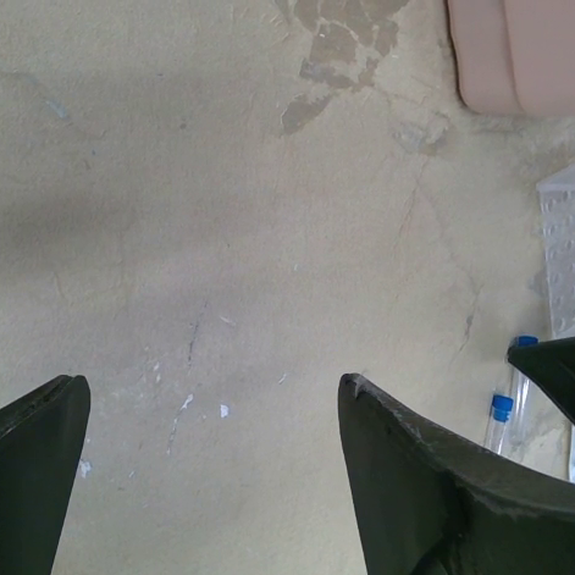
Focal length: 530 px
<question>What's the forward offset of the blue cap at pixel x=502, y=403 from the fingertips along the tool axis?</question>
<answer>11.3 centimeters</answer>
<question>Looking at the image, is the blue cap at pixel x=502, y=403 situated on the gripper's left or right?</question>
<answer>Right</answer>
